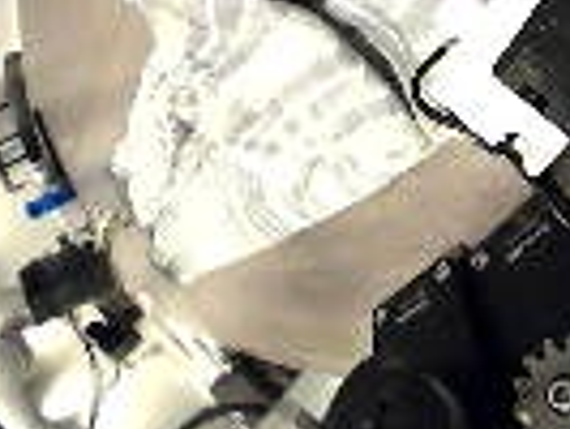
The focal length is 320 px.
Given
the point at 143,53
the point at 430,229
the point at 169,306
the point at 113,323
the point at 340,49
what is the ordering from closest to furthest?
1. the point at 340,49
2. the point at 430,229
3. the point at 143,53
4. the point at 113,323
5. the point at 169,306

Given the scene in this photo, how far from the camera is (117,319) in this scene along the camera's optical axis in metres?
0.49

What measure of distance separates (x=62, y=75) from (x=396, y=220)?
0.83 metres

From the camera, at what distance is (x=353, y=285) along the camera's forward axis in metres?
0.34

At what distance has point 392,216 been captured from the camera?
0.807 feet

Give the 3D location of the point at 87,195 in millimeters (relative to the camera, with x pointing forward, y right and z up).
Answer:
(1123, -713, 23)

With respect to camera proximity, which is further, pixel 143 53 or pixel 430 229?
pixel 143 53

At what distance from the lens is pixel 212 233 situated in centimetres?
43.2

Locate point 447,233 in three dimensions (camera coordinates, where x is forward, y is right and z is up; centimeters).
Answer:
(22.3, 11.6, -2.0)

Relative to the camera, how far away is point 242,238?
1.256ft

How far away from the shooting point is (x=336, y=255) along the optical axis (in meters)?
0.32

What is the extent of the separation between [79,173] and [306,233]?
40.87 inches

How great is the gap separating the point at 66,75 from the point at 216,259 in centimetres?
57.3

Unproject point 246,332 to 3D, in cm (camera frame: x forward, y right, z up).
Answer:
(67.7, -7.9, -23.9)

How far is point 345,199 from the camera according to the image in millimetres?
246

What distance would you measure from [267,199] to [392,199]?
0.12 m

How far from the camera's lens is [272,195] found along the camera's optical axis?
293mm

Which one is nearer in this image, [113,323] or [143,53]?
[143,53]

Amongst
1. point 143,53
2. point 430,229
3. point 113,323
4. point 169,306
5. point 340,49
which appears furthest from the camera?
point 169,306

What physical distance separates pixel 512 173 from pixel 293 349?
491mm

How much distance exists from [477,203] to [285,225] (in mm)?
173

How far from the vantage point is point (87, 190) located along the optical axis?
1076 millimetres
